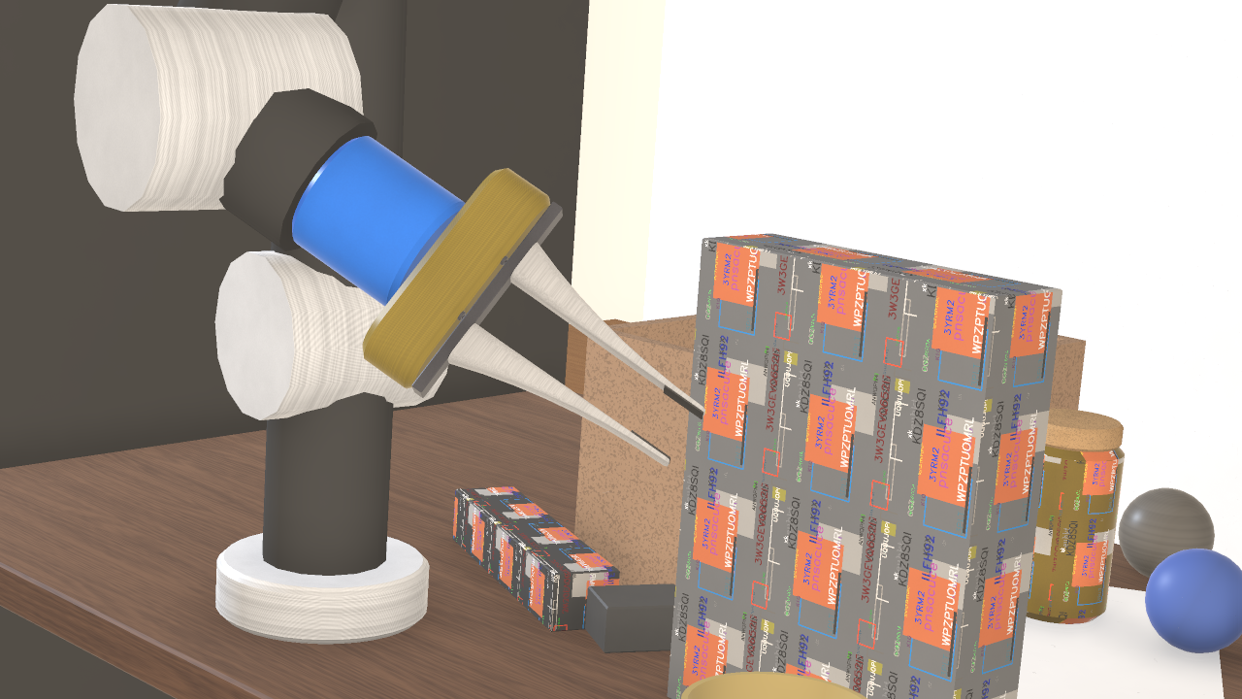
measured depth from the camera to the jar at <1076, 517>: 1.294 metres
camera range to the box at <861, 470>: 1.015 metres
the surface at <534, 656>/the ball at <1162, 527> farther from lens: the ball at <1162, 527>
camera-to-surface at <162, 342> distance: 1.593 metres
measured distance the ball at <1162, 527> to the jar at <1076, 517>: 0.132 metres
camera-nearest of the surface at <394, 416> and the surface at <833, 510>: the surface at <833, 510>
